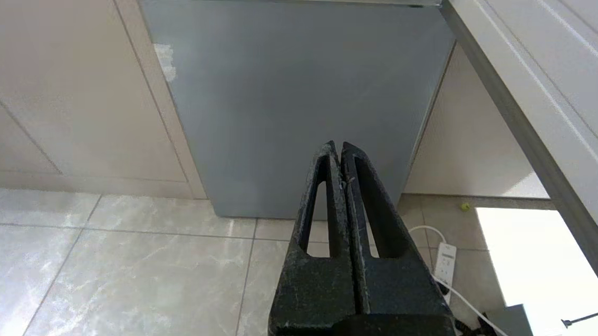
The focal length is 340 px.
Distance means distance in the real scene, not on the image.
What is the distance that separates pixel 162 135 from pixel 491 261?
3.659ft

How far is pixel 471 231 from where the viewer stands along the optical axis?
1156mm

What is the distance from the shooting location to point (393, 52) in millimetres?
732

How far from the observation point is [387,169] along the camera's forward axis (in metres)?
1.01

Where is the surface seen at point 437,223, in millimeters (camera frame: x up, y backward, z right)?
(-196, -1186, 491)

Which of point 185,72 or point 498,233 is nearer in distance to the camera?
point 185,72

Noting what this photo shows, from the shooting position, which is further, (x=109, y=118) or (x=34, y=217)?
(x=34, y=217)

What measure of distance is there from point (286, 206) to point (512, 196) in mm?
834

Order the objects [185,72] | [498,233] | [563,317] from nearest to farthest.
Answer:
[185,72], [563,317], [498,233]

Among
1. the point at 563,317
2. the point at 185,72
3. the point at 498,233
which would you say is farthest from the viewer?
the point at 498,233

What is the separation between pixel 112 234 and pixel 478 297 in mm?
1212

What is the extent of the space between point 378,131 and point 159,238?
0.82 meters

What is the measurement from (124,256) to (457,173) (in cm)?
114.8

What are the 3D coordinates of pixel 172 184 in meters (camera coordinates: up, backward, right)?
(-0.057, -1.240, -0.454)

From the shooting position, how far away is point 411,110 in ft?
2.78

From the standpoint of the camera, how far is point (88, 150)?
1126 millimetres

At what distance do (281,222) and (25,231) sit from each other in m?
0.89

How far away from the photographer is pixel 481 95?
2.934 feet

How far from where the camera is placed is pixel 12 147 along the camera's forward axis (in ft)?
3.68

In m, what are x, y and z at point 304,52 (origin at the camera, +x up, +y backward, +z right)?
(0.251, -0.738, 0.013)

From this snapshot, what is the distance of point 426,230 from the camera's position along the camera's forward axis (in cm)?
116.5

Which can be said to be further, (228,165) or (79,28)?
(228,165)

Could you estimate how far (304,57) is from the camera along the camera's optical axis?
0.75 m
